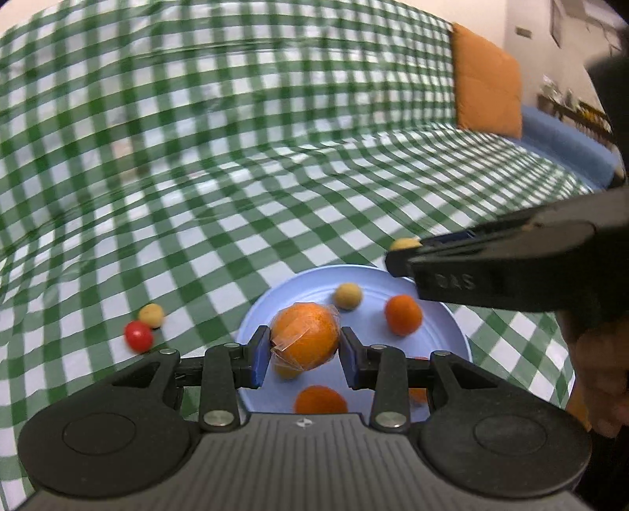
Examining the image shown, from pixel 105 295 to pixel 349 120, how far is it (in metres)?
0.627

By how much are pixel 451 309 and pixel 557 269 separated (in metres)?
0.242

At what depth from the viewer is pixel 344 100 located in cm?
61.4

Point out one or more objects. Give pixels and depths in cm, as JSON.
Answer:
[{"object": "plastic-wrapped orange fruit", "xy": [305, 340], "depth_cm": 13.3}, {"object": "pale blue round plate", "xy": [458, 334], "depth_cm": 23.5}]

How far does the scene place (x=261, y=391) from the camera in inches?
8.36

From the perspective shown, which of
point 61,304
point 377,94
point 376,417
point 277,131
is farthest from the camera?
point 377,94

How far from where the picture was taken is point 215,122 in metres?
0.489

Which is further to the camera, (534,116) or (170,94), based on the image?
(534,116)

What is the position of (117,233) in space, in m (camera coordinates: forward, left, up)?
(0.365, 0.279, 0.042)

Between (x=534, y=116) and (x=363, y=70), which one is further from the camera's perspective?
(x=534, y=116)

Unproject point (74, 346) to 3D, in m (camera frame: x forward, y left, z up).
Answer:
(0.227, 0.246, -0.089)

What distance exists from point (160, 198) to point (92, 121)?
19.5cm

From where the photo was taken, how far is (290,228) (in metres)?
0.384

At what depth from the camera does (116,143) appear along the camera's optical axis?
0.396 metres

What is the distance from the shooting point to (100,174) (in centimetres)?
39.8

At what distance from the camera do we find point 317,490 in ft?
0.131

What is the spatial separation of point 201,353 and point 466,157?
2.490 ft

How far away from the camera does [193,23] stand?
371mm
